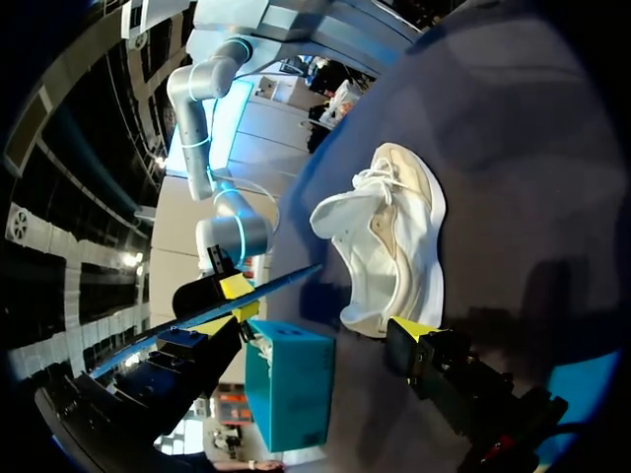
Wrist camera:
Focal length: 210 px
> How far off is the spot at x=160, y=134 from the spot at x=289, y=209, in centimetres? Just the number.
678.8
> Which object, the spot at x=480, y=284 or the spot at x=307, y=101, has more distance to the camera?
spot at x=307, y=101
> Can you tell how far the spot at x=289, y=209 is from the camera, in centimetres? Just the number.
93.4
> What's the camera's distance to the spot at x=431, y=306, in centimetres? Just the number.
20.6
